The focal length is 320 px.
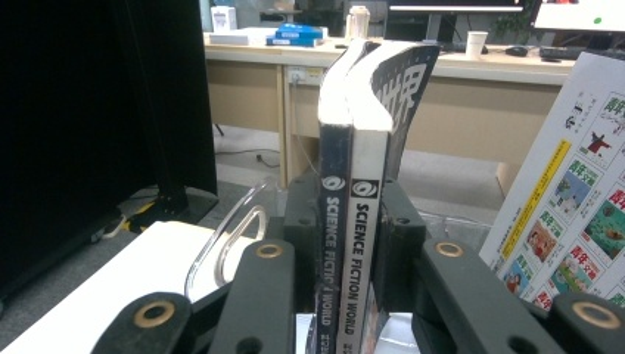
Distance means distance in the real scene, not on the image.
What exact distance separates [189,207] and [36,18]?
35.55 inches

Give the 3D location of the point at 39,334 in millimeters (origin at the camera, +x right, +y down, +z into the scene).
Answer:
(-267, 153, 312)

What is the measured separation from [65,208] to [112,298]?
1114 mm

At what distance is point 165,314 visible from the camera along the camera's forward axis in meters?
0.055

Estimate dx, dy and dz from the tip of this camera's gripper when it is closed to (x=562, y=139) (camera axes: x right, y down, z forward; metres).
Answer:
(0.145, -0.030, 0.083)

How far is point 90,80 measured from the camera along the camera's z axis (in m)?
1.154

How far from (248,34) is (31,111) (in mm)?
965

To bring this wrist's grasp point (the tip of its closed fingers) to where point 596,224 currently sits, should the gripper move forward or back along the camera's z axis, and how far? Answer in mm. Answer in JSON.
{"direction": "forward", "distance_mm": 51}

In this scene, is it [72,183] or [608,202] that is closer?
[608,202]

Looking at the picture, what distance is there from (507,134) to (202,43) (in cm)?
126.5

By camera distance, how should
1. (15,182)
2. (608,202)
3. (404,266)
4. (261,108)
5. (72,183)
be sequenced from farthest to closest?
(261,108) > (72,183) > (15,182) > (608,202) > (404,266)

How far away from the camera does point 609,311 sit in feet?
0.181

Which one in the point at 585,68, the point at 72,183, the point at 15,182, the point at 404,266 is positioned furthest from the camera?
the point at 72,183

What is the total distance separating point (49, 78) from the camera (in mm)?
1034

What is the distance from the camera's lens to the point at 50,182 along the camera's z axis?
1.124 meters

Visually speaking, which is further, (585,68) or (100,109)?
(100,109)

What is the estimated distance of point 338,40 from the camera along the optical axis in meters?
1.657

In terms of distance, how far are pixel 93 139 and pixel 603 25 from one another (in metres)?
2.126

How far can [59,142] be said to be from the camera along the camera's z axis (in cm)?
111.6

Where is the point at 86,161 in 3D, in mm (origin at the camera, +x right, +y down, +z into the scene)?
(-871, -63, 1226)

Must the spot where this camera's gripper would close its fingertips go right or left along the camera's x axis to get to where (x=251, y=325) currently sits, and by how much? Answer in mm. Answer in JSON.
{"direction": "left", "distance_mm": 18}

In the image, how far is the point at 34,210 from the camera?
3.609ft

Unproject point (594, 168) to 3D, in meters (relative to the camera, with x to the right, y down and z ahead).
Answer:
(0.150, -0.005, 0.169)

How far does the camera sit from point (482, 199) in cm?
174.7

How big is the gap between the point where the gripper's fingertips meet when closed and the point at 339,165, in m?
0.044

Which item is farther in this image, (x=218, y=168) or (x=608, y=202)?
(x=218, y=168)

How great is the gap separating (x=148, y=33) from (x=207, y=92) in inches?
11.32
